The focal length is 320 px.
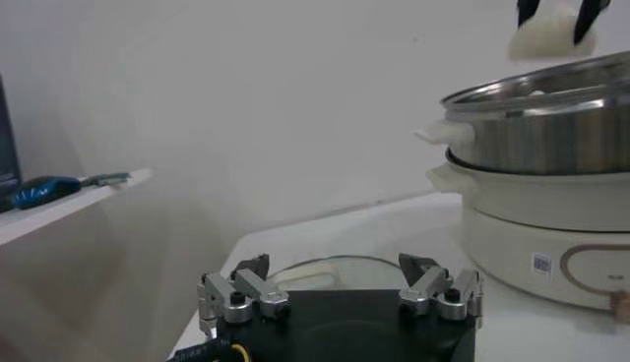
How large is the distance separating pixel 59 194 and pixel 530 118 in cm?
63.8

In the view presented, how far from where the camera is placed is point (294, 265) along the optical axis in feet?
1.805

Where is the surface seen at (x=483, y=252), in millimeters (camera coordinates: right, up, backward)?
(201, -83, -391)

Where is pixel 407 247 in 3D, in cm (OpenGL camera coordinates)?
(14.4, -10.3, -52.4)

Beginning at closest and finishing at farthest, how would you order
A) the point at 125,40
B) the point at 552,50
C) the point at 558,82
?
the point at 552,50
the point at 558,82
the point at 125,40

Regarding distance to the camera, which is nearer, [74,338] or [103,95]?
[103,95]

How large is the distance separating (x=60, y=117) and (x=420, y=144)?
2.651ft

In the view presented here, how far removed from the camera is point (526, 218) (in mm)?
322

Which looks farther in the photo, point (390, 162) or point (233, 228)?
point (233, 228)

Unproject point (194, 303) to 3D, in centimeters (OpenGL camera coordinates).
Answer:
(-31.9, -30.7, -82.9)

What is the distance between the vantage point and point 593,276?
29.5 cm

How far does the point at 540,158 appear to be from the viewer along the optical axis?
288mm

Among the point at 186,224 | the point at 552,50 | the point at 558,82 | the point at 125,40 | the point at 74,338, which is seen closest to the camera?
the point at 552,50

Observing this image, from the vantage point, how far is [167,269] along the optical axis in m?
0.807

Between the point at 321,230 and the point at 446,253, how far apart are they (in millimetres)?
262

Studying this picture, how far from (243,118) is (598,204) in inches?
23.97

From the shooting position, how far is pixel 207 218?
768 millimetres

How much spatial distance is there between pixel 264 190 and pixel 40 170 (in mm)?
537

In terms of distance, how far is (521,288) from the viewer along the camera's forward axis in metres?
0.355

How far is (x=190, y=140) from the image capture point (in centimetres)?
72.1

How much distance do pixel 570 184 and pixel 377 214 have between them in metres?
0.418

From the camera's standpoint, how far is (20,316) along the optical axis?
861 millimetres
